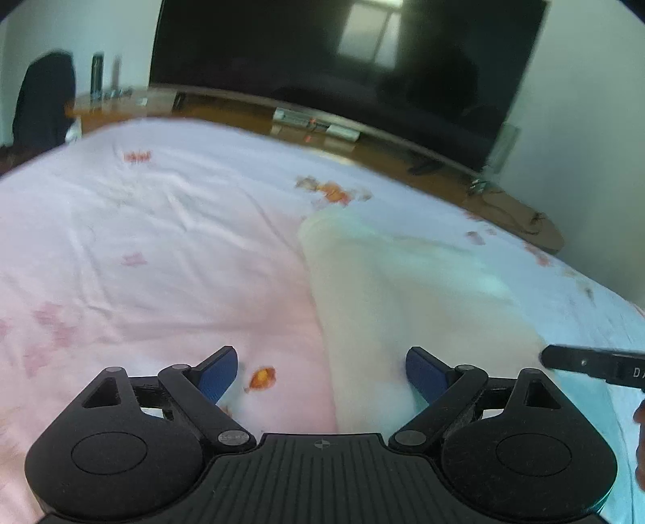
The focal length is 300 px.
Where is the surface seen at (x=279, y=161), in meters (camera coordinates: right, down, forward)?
(-0.059, -0.158, 0.387)

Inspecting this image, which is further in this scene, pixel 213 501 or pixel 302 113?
pixel 302 113

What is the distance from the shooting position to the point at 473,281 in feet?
0.774

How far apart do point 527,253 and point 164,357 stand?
0.516m

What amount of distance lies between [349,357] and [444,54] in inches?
34.24

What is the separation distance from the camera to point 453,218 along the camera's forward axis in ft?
1.356

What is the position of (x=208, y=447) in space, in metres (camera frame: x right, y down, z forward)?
(-0.027, 0.040, 0.060)

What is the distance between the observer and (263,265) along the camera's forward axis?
0.757 feet

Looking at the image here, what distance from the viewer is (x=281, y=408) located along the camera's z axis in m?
0.152

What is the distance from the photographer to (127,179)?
0.862 ft

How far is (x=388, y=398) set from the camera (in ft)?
0.435

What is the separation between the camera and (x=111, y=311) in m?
0.158

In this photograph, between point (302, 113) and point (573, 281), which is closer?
point (573, 281)

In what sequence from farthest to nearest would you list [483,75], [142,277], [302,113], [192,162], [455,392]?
[302,113], [483,75], [192,162], [142,277], [455,392]

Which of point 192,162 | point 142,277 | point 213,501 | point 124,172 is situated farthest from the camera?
point 192,162

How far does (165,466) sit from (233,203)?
265 mm

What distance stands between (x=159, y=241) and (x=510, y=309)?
11.48 inches

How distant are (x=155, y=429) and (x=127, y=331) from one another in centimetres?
12.4

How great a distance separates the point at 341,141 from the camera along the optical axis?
85.3 centimetres

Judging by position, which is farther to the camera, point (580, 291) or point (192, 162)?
point (580, 291)

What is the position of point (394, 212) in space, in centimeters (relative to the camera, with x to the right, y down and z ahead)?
(8.8, -8.2, 36.6)

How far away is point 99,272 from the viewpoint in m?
0.174

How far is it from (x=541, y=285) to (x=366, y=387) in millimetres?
362
